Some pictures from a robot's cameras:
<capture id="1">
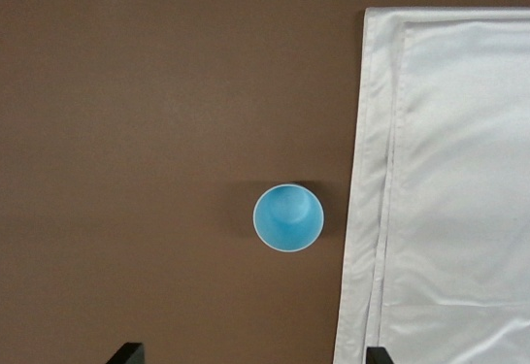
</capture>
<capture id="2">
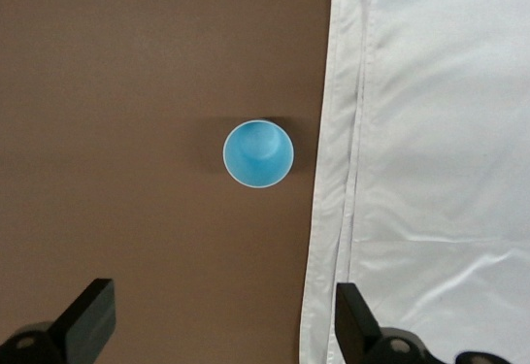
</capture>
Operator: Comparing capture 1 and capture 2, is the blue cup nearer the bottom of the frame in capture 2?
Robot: no
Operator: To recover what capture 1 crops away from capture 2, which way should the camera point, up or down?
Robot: down
